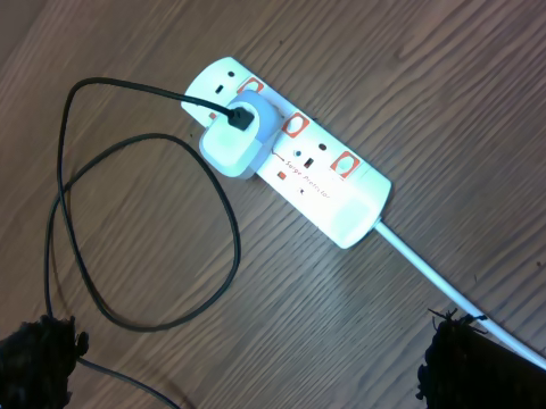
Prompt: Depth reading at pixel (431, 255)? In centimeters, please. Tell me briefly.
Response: 30.1 centimeters.

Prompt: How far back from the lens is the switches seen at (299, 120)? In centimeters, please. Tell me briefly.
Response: 31.3 centimeters from the camera.

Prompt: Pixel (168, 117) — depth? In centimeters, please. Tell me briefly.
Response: 37.6 centimeters.

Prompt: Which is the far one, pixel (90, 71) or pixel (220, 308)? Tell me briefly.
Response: Pixel (90, 71) sits farther back.

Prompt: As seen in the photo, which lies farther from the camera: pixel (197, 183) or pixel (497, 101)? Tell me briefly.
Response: Pixel (197, 183).

